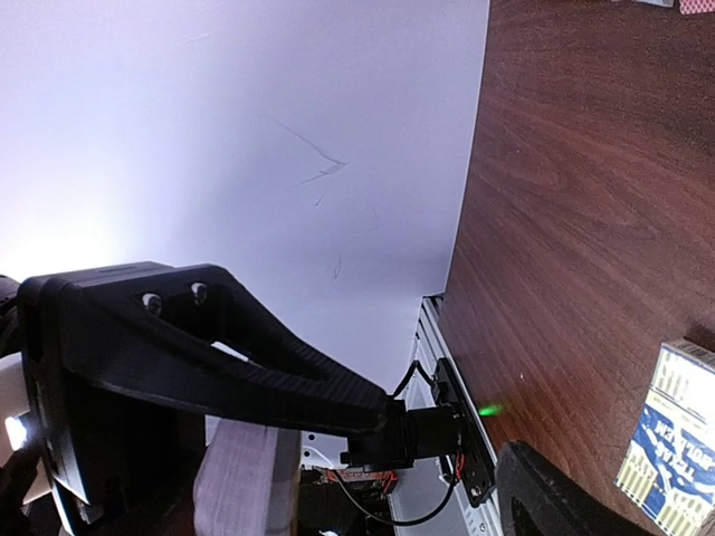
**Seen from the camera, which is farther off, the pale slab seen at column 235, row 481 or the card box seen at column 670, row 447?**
the card box

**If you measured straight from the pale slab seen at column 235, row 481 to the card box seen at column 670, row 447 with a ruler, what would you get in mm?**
192 millimetres

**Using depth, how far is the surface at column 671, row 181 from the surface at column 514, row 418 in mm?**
250 millimetres

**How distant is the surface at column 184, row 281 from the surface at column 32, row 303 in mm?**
47 millimetres

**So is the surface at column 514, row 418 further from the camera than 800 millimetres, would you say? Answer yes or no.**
no

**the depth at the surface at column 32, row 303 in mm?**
75 millimetres

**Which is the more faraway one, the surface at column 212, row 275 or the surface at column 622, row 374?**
the surface at column 622, row 374

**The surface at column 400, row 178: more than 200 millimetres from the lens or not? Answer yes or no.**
yes

